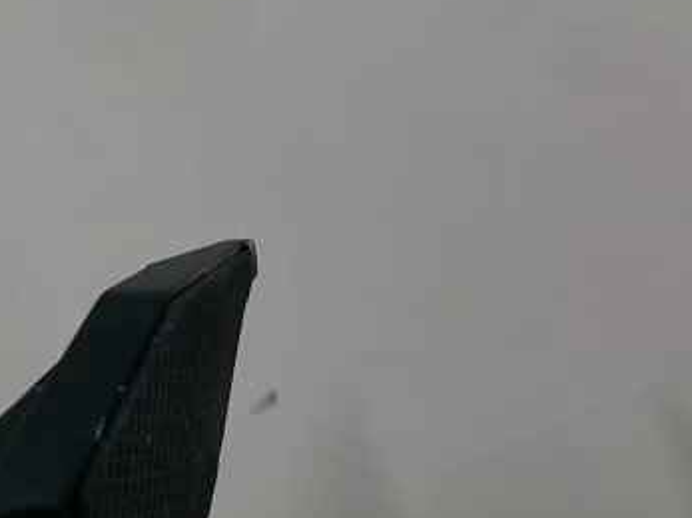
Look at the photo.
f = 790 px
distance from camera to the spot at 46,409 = 0.068m
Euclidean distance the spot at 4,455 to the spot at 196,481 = 0.023m
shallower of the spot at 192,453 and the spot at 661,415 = the spot at 192,453
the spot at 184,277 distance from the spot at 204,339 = 0.007m
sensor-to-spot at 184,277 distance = 0.085m
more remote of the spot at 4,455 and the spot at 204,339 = the spot at 204,339
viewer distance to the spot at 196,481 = 0.084m
